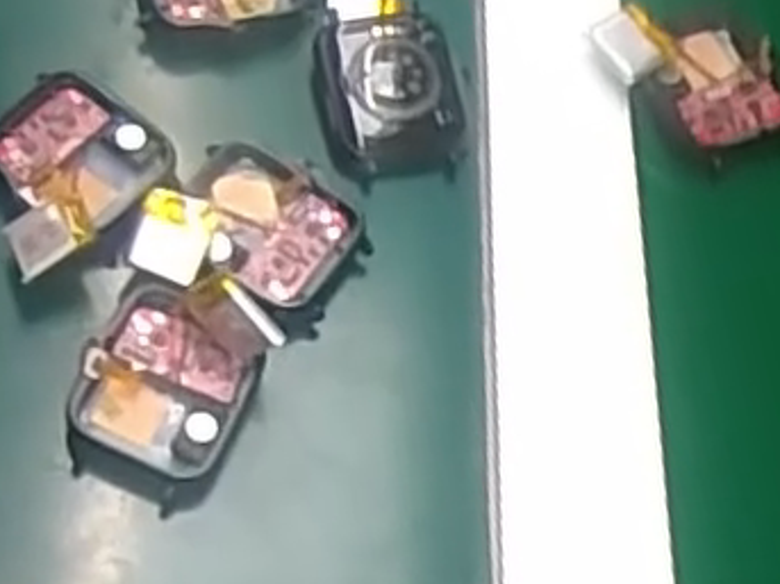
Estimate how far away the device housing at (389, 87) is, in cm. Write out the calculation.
Endpoints: (366, 0), (366, 187)
Actual span ≈ 5.2 cm
Apparent span = 187 - 0 = 187 px
Focal length ≈ 1460 px
Distance = focal length * actual span / apparent span = 1460 * 5.2 / 187 = 40.6 cm
